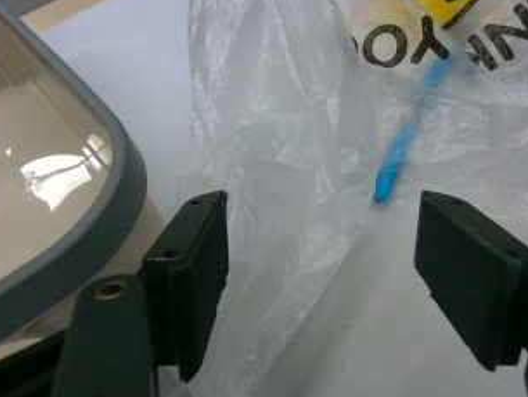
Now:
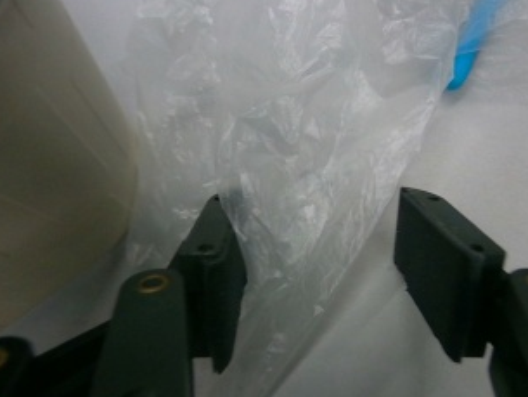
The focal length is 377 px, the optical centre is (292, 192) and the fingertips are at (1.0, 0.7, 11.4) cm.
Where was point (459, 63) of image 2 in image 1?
[382, 180]
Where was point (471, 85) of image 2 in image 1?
[395, 197]
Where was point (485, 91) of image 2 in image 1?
[407, 200]
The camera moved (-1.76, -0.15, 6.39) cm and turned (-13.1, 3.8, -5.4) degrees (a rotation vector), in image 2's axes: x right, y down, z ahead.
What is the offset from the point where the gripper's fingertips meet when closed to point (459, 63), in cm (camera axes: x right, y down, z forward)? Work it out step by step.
Same point in image 1: (382, 180)
Lens distortion: small
Corrected for the turn = (382, 180) rotated by (13.1, -3.8, 5.4) degrees = (363, 100)
Parallax in x = 363 - 459 = -96 px
Pixels from centre = 363 - 292 = 71 px
Depth = (focal length * move right - pixels from centre * move ahead) / parallax = (377 * (-1.76) - 71 * 6.39) / (-96) = (-663.52 - 453.69) / (-96) = -1117.21 / (-96) = 11.6 cm
Right of the camera = (x - centre x) * depth / focal length = (459 - 292) * 11.6 / 377 = 5.1 cm
Down from the camera = (y - centre y) * depth / focal length = (63 - 192) * 11.6 / 377 = -4.0 cm
Offset = (right, down, depth) - fingertips = (5.1, -4.0, 11.6) - (1.0, 0.7, 11.4) = (4.1, -4.7, 0.2) cm
Is that point where the fingertips would close? no
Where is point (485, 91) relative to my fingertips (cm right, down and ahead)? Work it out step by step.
Same point in image 1: (407, 200)
Lens distortion: small
Corrected for the turn = (407, 200) rotated by (13.1, -3.8, 5.4) degrees = (385, 123)
Parallax in x = 385 - 485 = -100 px
Pixels from centre = 385 - 292 = 93 px
Depth = (focal length * move right - pixels from centre * move ahead) / parallax = (377 * (-1.76) - 93 * 6.39) / (-100) = (-663.52 - 594.27) / (-100) = -1257.79 / (-100) = 12.6 cm
Right of the camera = (x - centre x) * depth / focal length = (485 - 292) * 12.6 / 377 = 6.5 cm
Down from the camera = (y - centre y) * depth / focal length = (91 - 192) * 12.6 / 377 = -3.4 cm
Offset = (right, down, depth) - fingertips = (6.5, -3.4, 12.6) - (1.0, 0.7, 11.4) = (5.5, -4.1, 1.2) cm
Is that point where the fingertips would close? no
